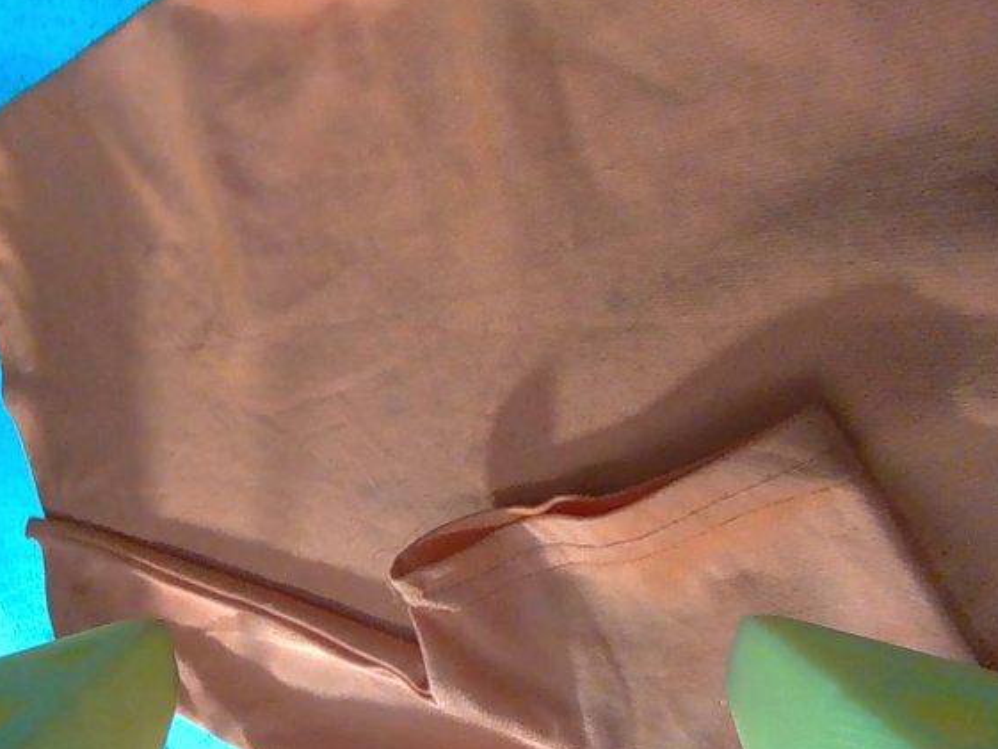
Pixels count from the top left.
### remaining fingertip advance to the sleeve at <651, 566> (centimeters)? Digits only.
8.6

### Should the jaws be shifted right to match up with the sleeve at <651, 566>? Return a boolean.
True

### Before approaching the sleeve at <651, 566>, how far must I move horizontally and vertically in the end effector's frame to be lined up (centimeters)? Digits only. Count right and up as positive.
[5.8, -5.8]

